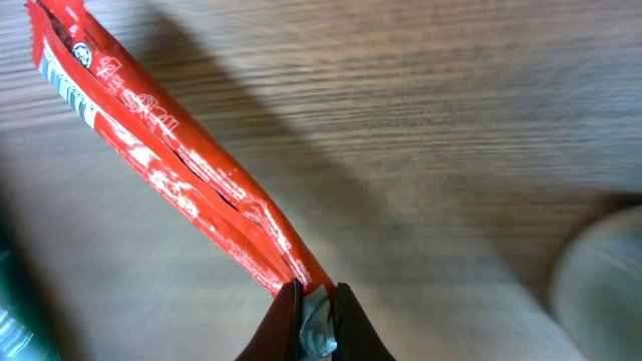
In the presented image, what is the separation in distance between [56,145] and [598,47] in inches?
8.15

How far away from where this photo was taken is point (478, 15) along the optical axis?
0.106 meters

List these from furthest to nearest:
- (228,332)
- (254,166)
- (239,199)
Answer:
(228,332), (254,166), (239,199)

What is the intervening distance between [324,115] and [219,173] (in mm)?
44

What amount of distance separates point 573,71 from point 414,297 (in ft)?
0.327

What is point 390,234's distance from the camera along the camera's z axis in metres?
0.129

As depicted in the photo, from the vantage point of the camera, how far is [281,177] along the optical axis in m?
0.129

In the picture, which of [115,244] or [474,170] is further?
[115,244]

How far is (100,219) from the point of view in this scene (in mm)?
144

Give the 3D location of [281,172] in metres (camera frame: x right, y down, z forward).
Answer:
(-0.014, -0.003, 0.128)

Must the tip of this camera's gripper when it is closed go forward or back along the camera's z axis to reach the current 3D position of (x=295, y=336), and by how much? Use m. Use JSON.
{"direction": "back", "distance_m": 0.024}

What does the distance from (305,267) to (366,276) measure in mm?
48

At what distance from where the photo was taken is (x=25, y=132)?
0.452ft

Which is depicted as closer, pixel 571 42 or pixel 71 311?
pixel 571 42

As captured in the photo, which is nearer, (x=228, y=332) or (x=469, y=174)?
(x=469, y=174)

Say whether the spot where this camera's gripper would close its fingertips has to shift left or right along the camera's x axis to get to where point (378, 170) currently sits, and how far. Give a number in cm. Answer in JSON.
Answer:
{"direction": "right", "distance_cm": 2.3}

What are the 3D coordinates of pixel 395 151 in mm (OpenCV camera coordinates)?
(29, -10, 121)

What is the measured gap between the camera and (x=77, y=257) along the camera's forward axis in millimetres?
151

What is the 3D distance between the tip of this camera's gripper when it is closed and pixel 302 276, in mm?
8

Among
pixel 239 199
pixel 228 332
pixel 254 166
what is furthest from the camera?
pixel 228 332

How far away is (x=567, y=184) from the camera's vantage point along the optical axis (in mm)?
116

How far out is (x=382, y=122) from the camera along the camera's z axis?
0.119 meters

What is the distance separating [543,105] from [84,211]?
0.189 metres

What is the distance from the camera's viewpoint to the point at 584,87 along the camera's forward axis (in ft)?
0.353

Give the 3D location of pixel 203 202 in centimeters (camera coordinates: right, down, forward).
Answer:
(-3.8, 0.7, 10.7)

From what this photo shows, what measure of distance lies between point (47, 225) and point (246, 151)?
104 millimetres

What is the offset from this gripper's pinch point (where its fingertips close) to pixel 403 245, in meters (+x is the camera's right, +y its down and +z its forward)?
(0.034, -0.009, 0.035)
